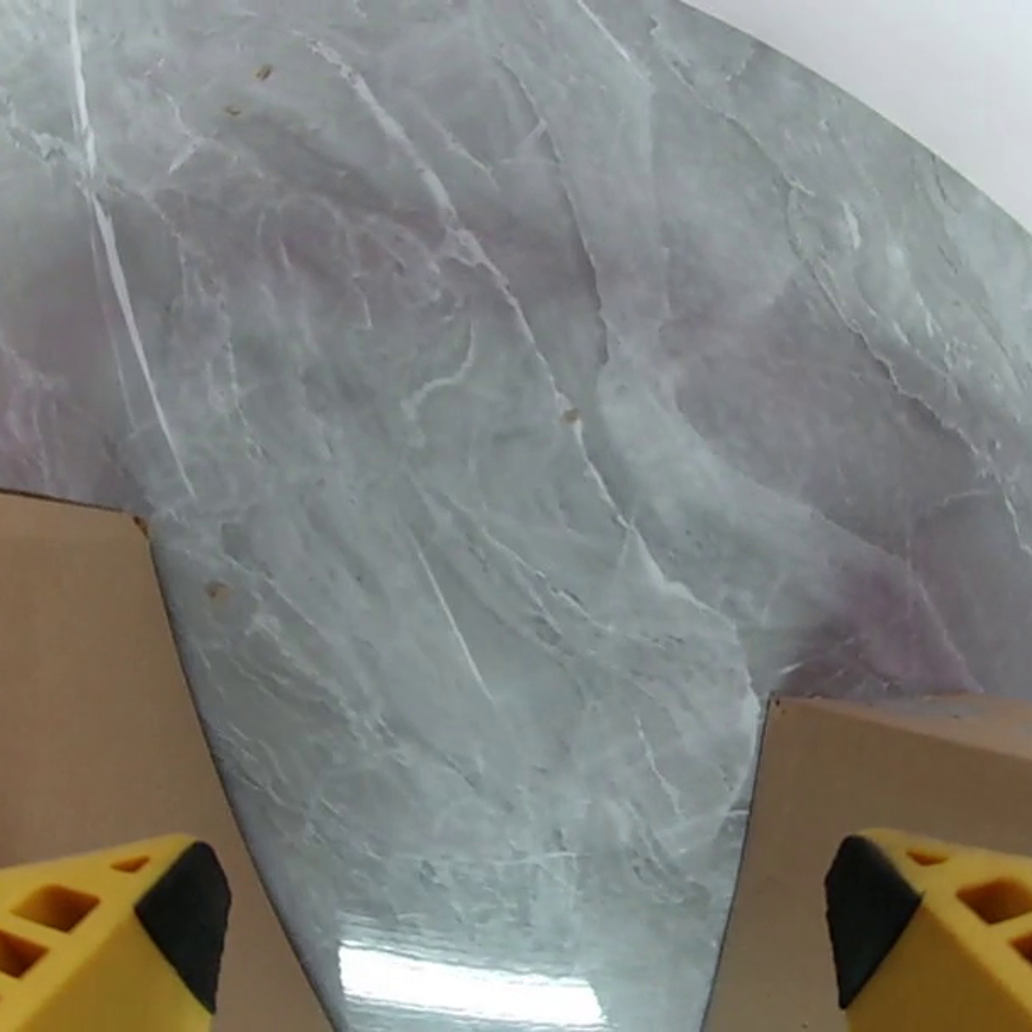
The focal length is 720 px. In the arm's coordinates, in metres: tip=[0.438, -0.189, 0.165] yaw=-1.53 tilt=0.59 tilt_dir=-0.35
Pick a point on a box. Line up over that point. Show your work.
Box: pixel (1014, 800)
Where the gripper would land: (426, 697)
Offset right in the image ≈ 0.131 m
Offset up in the image ≈ -0.017 m
Image right, in the arm's axes = (cos(yaw), sin(yaw)) = (cos(-1.53), sin(-1.53)) = (0.041, -0.999)
Image up, in the arm's axes = (-sin(yaw), cos(yaw)) = (0.999, 0.041)
Move = offset right × image right + offset up × image up = 0.131 × (0.041, -0.999) + (-0.017) × (0.999, 0.041) = (-0.012, -0.132) m
Goal = tip + move = (0.438, -0.189) + (-0.012, -0.132) = (0.426, -0.321) m
Distance to move = √((-0.012)² + (-0.132)²) = 0.133 m
Lined up before the move (within 0.02 m)? 0.133 ≥ 0.02, so no
